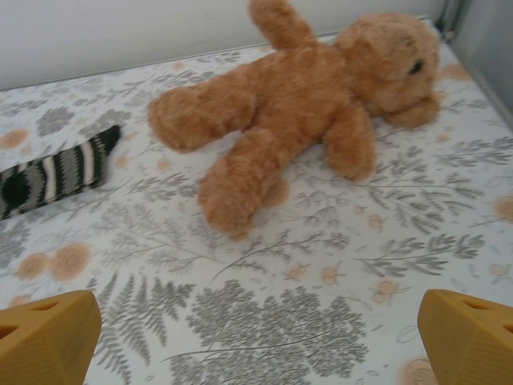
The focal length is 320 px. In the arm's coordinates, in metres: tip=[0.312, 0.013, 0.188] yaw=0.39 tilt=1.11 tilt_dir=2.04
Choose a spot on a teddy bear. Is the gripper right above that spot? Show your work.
Teddy bear: pixel (296, 96)
Spot straight below the gripper: (295, 378)
Gap right in the picture ≈ 0.022 m
Gap up in the picture ≈ 0.231 m
Picture right, in the arm's axes = (cos(yaw), sin(yaw)) = (cos(0.39), sin(0.39)) = (0.925, 0.380)
Picture up, in the arm's axes = (-sin(yaw), cos(yaw)) = (-0.380, 0.925)
Move = gap right · picture right + gap up · picture up = 0.022 · (0.925, 0.380) + 0.231 · (-0.380, 0.925) = (-0.067, 0.222) m
New position = tip + move = (0.312, 0.013) + (-0.067, 0.222) = (0.245, 0.235) m
Length of the move = √((-0.067)² + 0.222²) = 0.232 m
Lined up (within 0.02 m)? 0.232 ≥ 0.02, so no
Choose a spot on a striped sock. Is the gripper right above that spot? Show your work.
Striped sock: pixel (56, 172)
Spot straight below the gripper: (295, 378)
Gap right in the picture ≈ -0.266 m
Gap up in the picture ≈ 0.213 m
Picture right, in the arm's axes = (cos(yaw), sin(yaw)) = (cos(0.39), sin(0.39)) = (0.925, 0.380)
Picture up, in the arm's axes = (-sin(yaw), cos(yaw)) = (-0.380, 0.925)
Move = gap right · picture right + gap up · picture up = -0.266 · (0.925, 0.380) + 0.213 · (-0.380, 0.925) = (-0.327, 0.096) m
New position = tip + move = (0.312, 0.013) + (-0.327, 0.096) = (-0.015, 0.109) m
Length of the move = √((-0.327)² + 0.096²) = 0.341 m
Lined up (within 0.02 m)? 0.341 ≥ 0.02, so no
